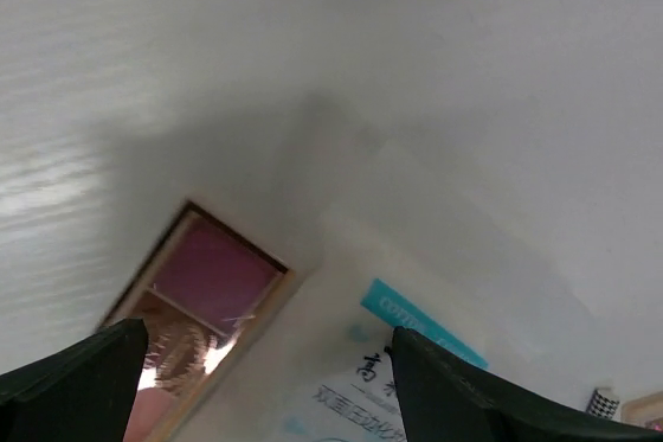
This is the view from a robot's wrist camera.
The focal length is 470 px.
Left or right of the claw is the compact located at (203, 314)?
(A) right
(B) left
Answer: B
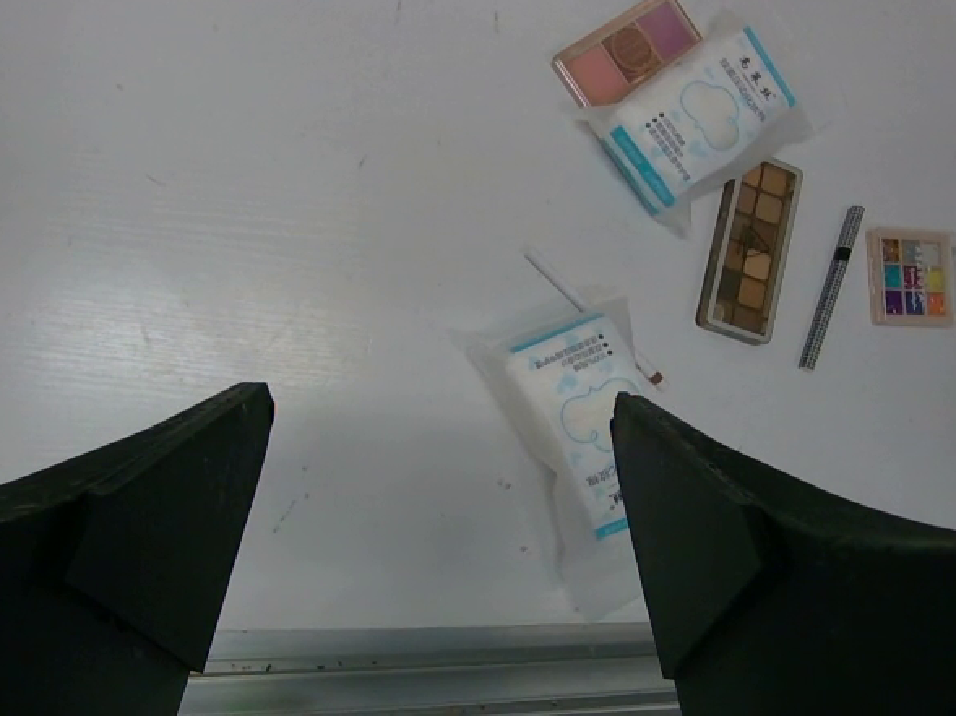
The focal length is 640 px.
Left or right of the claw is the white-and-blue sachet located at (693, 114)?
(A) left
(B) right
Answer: B
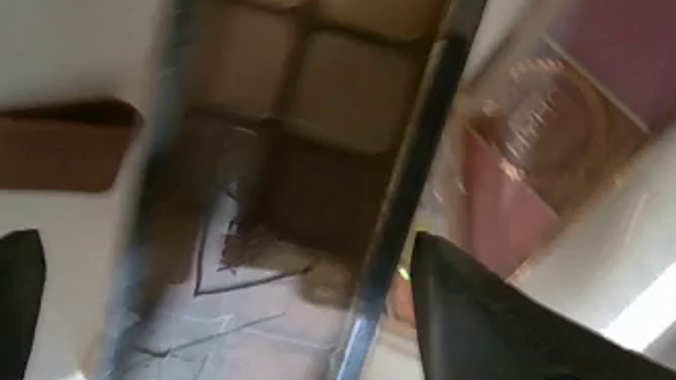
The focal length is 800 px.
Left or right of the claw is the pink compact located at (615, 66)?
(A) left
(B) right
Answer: B
